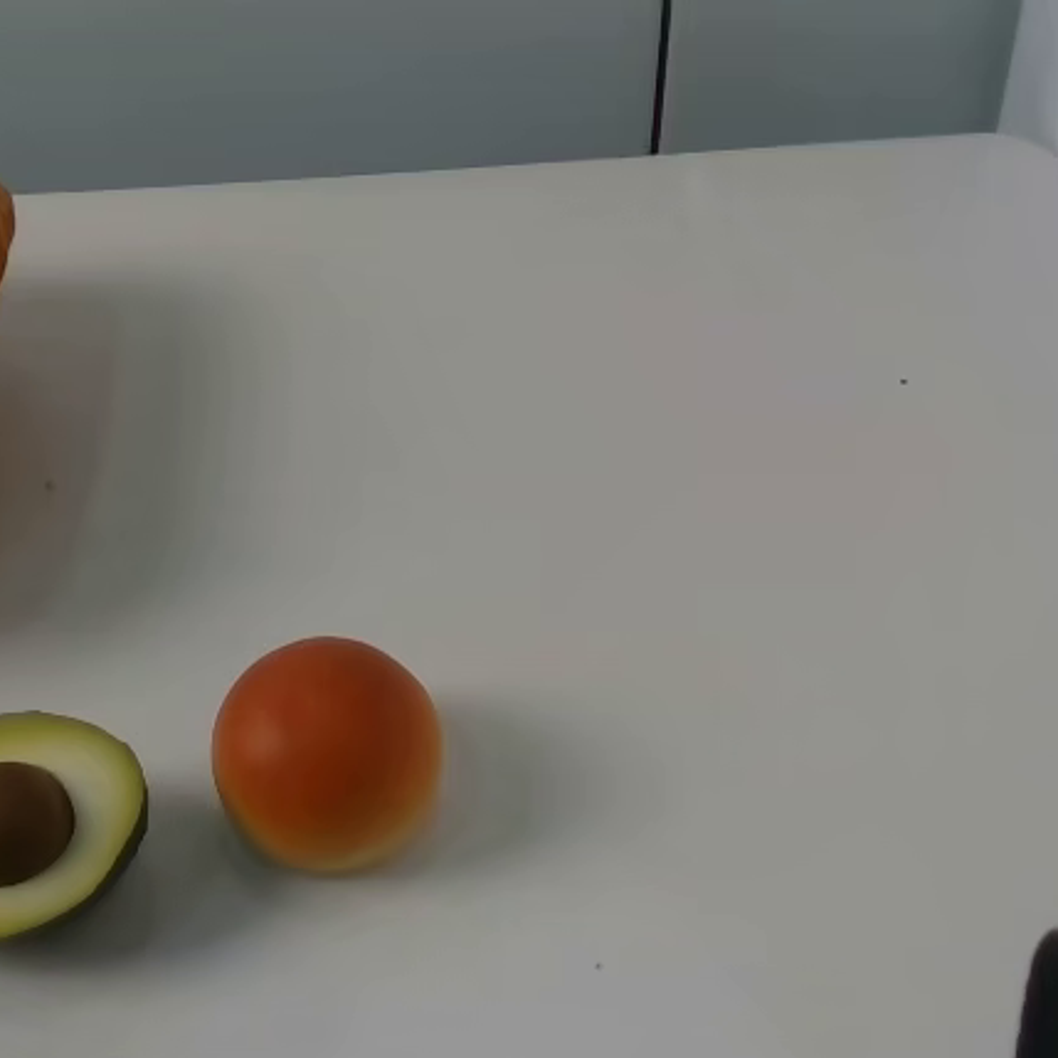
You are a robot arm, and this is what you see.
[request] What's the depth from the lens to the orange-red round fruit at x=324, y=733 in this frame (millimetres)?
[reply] 398mm from the camera.
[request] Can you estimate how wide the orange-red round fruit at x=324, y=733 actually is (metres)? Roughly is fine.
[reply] Around 0.06m across.
